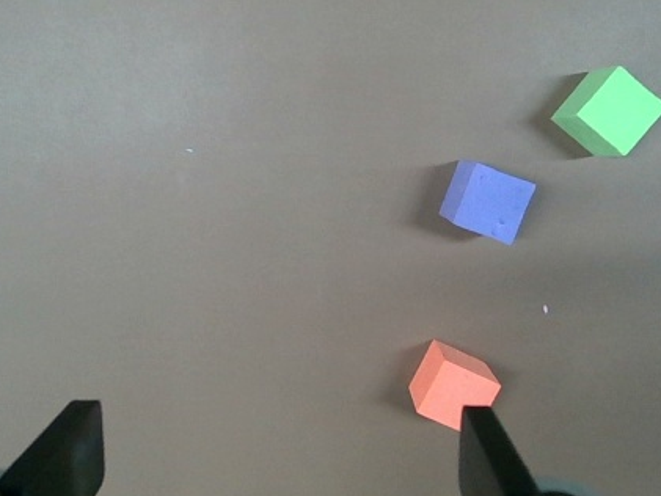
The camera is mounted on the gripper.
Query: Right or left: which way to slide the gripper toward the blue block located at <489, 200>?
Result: right
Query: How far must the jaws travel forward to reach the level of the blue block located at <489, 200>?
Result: 0.398 m
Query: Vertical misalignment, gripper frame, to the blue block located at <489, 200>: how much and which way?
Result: 0.033 m up
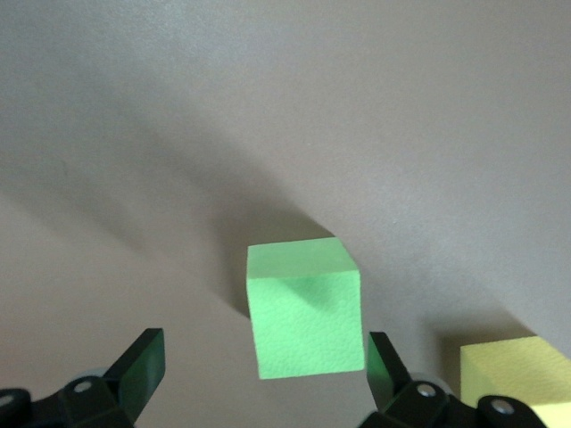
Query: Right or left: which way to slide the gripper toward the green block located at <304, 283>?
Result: right
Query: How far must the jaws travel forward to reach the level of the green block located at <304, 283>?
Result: 0.014 m
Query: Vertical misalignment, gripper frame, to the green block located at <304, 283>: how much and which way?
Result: 0.028 m up
